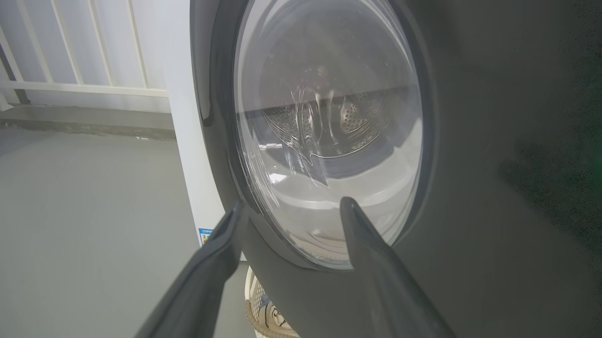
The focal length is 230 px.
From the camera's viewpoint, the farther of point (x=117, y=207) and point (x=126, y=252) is point (x=117, y=207).
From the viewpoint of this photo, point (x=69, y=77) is one hundred nine centimetres away.
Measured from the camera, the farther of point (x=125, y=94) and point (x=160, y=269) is point (x=125, y=94).
